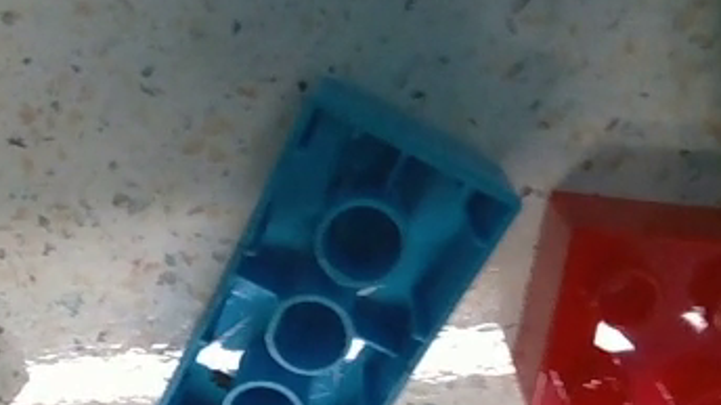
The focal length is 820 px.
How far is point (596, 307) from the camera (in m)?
0.116
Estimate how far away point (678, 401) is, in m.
0.119
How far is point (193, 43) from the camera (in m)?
0.128
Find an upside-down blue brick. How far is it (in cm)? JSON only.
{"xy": [325, 307], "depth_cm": 12.6}
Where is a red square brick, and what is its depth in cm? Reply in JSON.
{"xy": [657, 317], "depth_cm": 11.5}
